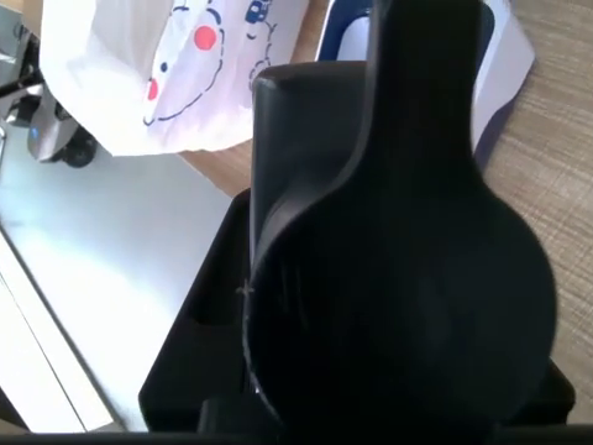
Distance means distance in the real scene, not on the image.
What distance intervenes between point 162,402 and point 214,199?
1.23m

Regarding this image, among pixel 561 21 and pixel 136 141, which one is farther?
pixel 136 141

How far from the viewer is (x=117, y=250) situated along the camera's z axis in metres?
1.52

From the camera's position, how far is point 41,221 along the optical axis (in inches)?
74.23

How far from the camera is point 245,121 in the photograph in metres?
0.32

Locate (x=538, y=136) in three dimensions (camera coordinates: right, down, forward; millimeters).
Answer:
(120, -43, 200)

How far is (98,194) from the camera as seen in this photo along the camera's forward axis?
162.2 centimetres

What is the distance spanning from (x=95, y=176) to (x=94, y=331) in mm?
630

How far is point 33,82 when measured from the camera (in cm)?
143.7

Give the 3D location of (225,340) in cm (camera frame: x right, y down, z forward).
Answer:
(-1.4, 2.3, 7.8)

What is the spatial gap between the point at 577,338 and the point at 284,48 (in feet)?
0.83

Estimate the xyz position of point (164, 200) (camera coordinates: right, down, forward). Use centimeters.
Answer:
(-45.5, -7.6, 139.3)

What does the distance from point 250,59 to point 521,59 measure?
0.17 meters

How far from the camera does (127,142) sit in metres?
0.28

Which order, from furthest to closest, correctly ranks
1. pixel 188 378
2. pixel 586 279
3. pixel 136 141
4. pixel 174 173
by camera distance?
pixel 174 173
pixel 136 141
pixel 586 279
pixel 188 378

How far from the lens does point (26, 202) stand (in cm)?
199.1

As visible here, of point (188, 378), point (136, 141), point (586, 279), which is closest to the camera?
point (188, 378)

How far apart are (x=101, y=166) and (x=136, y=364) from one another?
79.1 centimetres

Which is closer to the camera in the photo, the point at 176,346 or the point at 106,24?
the point at 176,346

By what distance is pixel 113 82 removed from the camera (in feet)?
1.16

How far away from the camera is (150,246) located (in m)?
1.42

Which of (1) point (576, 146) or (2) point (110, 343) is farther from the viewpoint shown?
(2) point (110, 343)

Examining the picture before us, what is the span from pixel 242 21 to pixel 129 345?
144.2 cm
